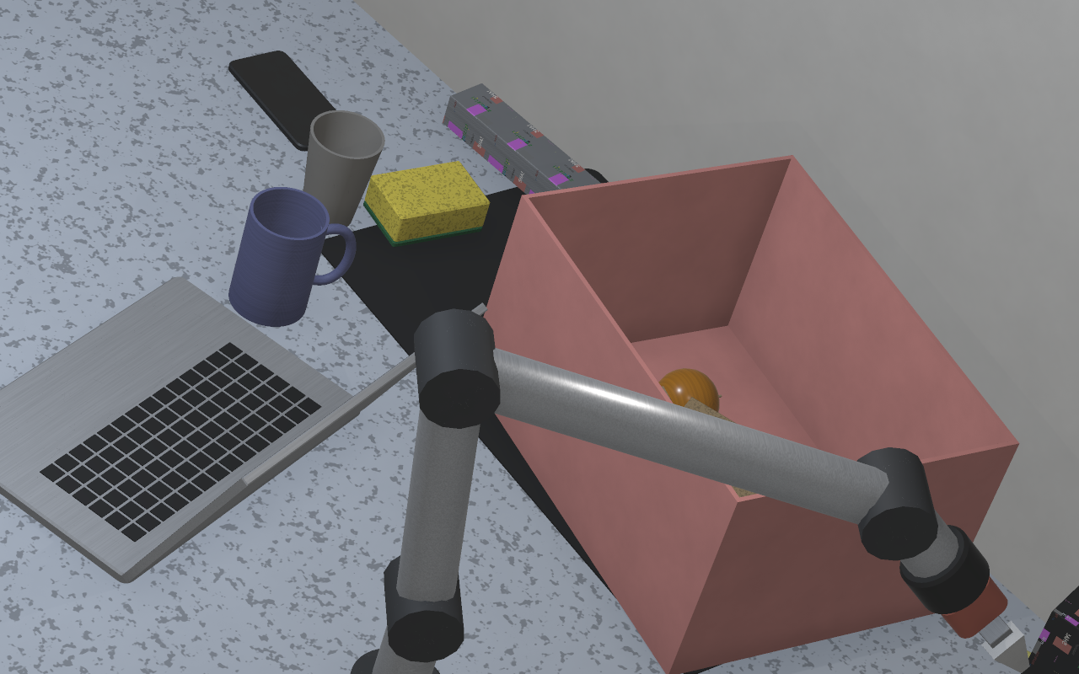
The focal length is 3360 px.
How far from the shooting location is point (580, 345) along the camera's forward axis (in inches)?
117.89

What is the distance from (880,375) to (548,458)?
32.0 cm

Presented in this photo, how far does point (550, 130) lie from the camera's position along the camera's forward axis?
12.995 feet

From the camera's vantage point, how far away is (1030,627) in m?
3.12

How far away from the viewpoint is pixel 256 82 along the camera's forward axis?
3426 mm

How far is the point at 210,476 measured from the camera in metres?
2.98

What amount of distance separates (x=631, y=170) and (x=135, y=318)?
3.028ft

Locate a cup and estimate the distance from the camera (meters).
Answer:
(341, 161), 3.222 meters

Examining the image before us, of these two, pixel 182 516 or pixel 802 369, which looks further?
pixel 802 369

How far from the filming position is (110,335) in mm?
3085

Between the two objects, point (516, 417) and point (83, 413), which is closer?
point (516, 417)

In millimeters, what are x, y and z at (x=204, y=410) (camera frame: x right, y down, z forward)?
(-304, 67, 3040)

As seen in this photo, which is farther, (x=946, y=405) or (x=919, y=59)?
(x=919, y=59)

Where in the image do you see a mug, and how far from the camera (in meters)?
(283, 256), 3.109 meters

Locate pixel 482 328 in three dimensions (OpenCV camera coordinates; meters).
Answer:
(-0.044, -0.007, 2.587)

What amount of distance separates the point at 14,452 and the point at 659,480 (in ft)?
1.86

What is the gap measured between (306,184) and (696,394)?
445mm

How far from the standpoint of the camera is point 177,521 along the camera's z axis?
115.33 inches

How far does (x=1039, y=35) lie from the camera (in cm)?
336.9
